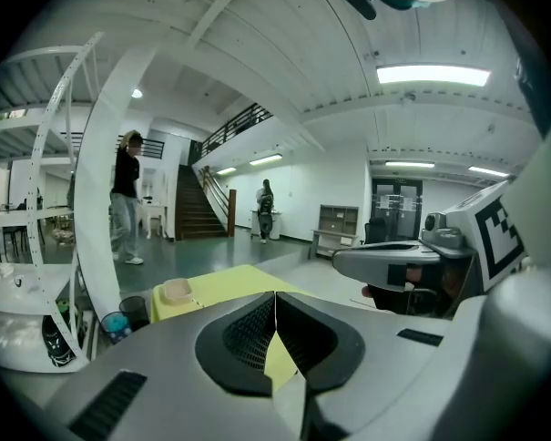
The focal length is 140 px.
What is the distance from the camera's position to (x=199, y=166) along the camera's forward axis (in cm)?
516.6

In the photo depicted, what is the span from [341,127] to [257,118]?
2.19 metres

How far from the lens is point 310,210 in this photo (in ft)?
11.27

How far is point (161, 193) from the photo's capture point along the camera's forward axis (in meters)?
3.11

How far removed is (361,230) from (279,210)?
7.393ft

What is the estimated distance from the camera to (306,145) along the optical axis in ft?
10.96

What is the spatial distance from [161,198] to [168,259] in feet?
7.41

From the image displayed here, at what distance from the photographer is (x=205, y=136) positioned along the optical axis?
20.942 feet

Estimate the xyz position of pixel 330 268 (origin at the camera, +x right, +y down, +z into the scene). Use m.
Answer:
(1.123, 0.981, 2.624)

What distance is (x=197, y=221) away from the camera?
3433 mm

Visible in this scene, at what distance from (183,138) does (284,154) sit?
6.25m

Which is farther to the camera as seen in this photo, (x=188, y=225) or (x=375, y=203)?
(x=375, y=203)

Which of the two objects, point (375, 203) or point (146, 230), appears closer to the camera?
point (146, 230)

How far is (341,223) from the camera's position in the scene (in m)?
2.91

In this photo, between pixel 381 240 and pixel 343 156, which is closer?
pixel 381 240

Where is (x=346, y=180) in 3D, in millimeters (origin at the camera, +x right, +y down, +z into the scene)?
(1621, -911, 2880)

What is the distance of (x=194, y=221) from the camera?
3372 mm

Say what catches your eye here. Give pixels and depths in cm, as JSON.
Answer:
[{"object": "table", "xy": [230, 282], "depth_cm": 71.3}]
